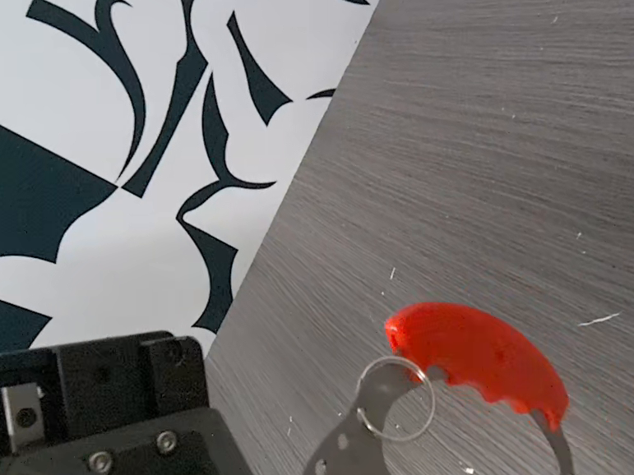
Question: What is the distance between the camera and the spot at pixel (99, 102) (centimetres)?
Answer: 64.0 cm.

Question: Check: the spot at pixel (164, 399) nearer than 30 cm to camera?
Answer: Yes.

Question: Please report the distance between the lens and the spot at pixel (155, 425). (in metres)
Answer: 0.175 m.

